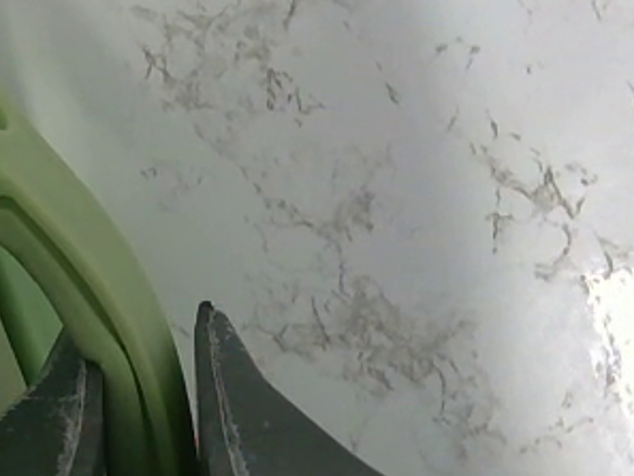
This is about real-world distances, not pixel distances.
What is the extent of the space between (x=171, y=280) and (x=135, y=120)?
0.038 m

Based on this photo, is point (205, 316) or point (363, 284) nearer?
point (205, 316)

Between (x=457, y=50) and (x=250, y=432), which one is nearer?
(x=250, y=432)

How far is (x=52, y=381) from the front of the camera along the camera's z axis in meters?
0.105

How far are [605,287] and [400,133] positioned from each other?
49 millimetres

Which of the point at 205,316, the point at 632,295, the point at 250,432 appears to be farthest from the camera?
the point at 632,295

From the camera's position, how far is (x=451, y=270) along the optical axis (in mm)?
177

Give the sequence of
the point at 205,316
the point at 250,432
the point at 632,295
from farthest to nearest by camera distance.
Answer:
the point at 632,295
the point at 205,316
the point at 250,432

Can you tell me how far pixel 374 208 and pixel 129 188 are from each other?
0.056 meters

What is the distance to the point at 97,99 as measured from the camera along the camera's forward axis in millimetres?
189

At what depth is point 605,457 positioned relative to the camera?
0.175m

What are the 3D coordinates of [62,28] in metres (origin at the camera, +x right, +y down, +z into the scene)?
(-0.059, -0.049, 0.189)

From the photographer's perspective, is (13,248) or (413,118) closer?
(13,248)

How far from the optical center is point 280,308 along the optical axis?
185 mm

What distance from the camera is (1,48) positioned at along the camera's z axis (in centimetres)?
19.3

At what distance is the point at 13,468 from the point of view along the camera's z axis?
7.8 cm

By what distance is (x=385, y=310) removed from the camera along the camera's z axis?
0.593 feet

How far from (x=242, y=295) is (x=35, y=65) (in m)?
0.074

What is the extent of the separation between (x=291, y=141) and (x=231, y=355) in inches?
2.85

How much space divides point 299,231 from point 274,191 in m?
0.010

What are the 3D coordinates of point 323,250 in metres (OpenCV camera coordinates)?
(0.001, 0.003, 0.182)

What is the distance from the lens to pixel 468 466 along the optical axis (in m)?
0.181

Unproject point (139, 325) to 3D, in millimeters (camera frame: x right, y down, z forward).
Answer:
(-24, 12, 113)
